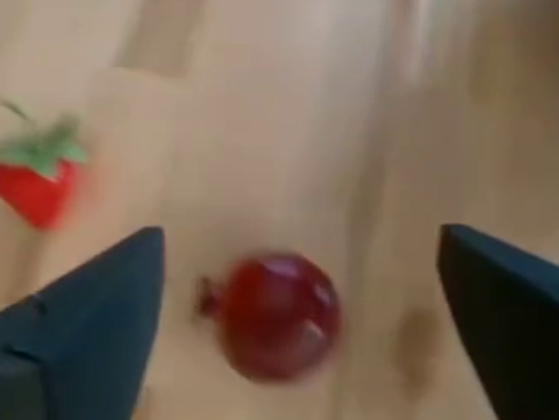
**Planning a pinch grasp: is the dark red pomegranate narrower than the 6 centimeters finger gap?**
Yes.

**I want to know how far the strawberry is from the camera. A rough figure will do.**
Approximately 20 centimeters.

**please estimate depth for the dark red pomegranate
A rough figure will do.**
Approximately 18 centimeters.

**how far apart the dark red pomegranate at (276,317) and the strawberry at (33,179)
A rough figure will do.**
Approximately 10 centimeters.

